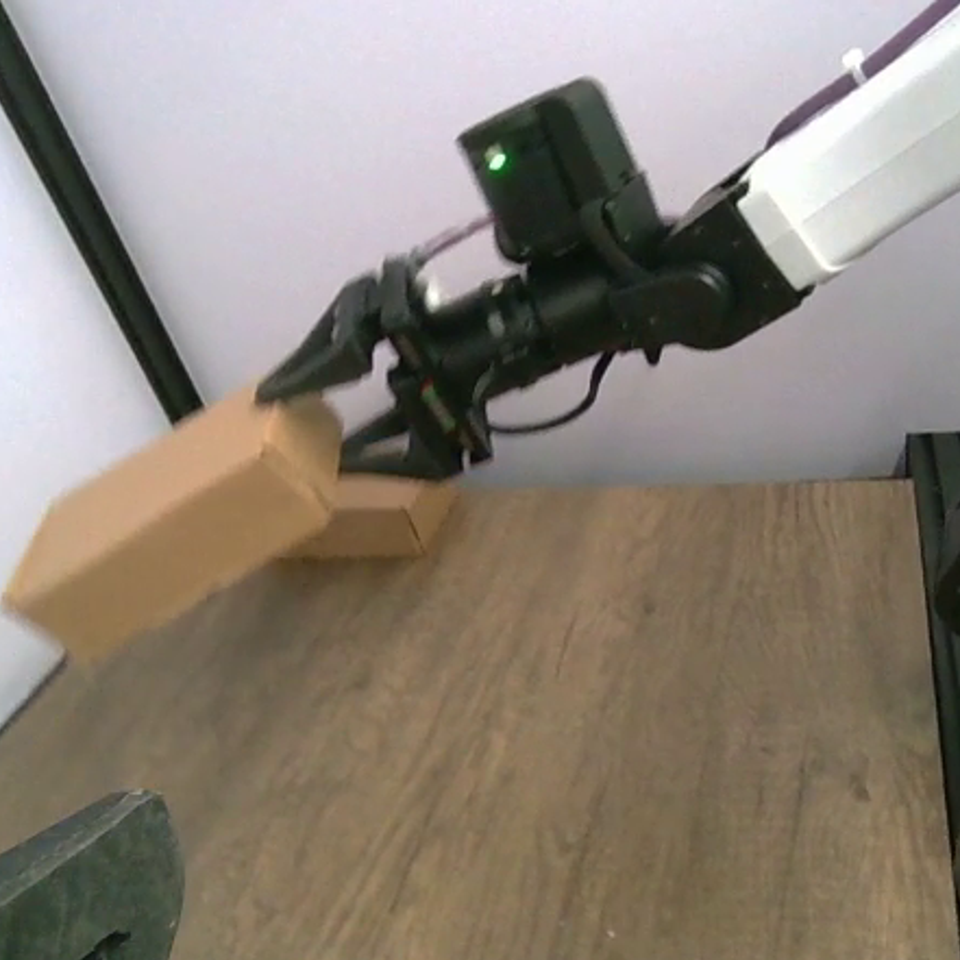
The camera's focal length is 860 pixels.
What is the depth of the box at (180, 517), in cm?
43.6
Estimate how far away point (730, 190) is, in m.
0.356
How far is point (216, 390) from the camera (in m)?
0.921
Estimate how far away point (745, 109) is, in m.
0.638
